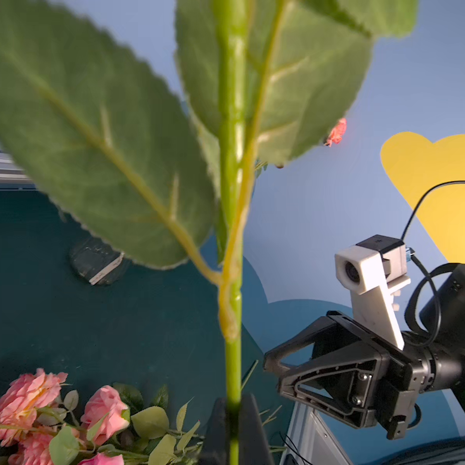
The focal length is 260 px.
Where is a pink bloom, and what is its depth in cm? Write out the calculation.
Location: (106, 405)
Opposite edges: (91, 397), (116, 432)
Size in pixels = sqrt((116 - 91)^2 + (432 - 397)^2) = 43 px
Real size ≈ 5.6 cm
Depth = focal length * real size / size in pixels = 260 * 5.6 / 43 = 33.9 cm
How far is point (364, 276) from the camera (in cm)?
21.0
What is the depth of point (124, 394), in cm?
40.0
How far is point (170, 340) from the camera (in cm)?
52.6
